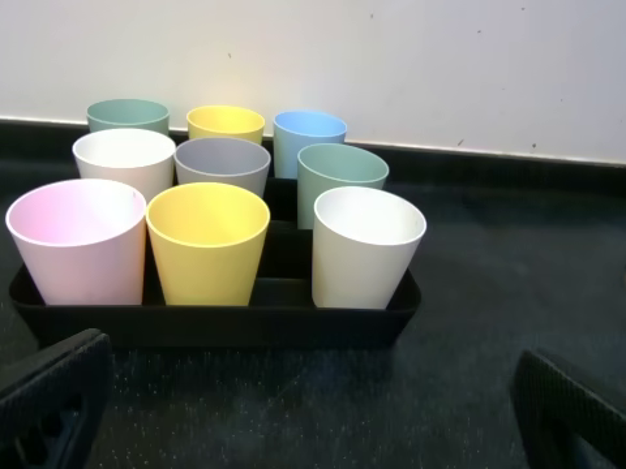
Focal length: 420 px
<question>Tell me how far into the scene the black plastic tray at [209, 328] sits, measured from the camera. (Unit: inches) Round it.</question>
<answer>10</answer>
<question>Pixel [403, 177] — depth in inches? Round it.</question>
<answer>21</answer>
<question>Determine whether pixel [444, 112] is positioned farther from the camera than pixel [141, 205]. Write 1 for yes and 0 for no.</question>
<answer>1</answer>
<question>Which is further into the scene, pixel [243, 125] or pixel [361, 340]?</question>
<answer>pixel [243, 125]</answer>
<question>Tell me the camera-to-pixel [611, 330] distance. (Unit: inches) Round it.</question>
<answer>14</answer>
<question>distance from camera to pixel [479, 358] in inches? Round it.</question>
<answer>12</answer>
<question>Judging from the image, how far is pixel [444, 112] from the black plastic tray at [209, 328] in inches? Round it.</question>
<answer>15</answer>
